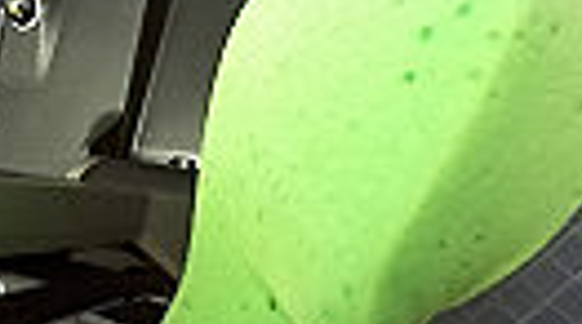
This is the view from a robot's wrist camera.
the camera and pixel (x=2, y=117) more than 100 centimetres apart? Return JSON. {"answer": false}
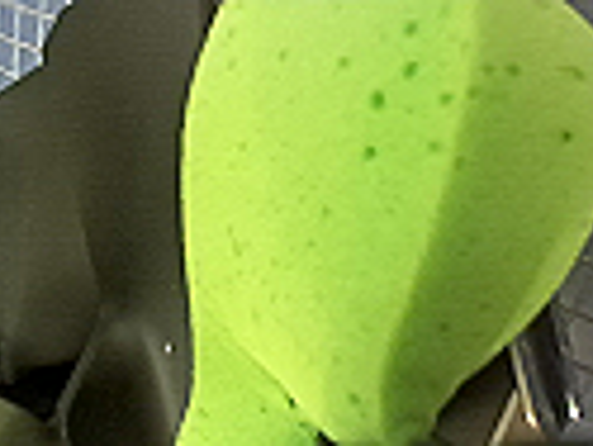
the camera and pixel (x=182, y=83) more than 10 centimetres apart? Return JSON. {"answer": true}
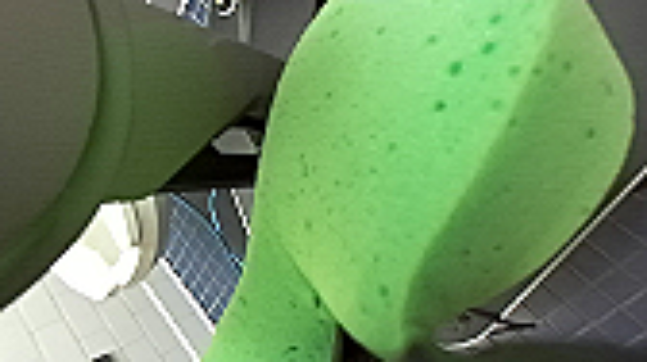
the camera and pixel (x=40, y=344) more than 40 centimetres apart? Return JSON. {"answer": true}
